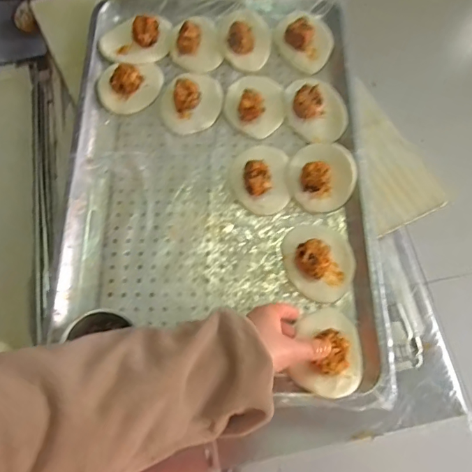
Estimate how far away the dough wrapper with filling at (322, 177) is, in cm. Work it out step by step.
Opposite edges: (286, 177), (357, 177)
Physical size ≈ 9.1 cm
Apparent size = 357 − 286 = 71 px
Focal length ≈ 410 px
Depth = focal length × physical size / apparent size = 410 × 9.1 / 71 = 52.5 cm
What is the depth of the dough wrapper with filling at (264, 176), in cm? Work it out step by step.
Opposite edges: (260, 145), (260, 216)
Physical size ≈ 9.3 cm
Apparent size = 216 − 145 = 71 px
Depth = focal length × physical size / apparent size = 410 × 9.3 / 71 = 53.7 cm
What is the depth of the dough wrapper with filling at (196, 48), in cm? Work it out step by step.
Opposite edges: (196, 16), (196, 73)
Physical size ≈ 8.5 cm
Apparent size = 73 − 16 = 57 px
Depth = focal length × physical size / apparent size = 410 × 8.5 / 57 = 61.1 cm
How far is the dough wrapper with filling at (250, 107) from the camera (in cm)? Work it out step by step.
Opposite edges: (257, 75), (257, 139)
Physical size ≈ 9.0 cm
Apparent size = 139 − 75 = 64 px
Depth = focal length × physical size / apparent size = 410 × 9.0 / 64 = 57.7 cm
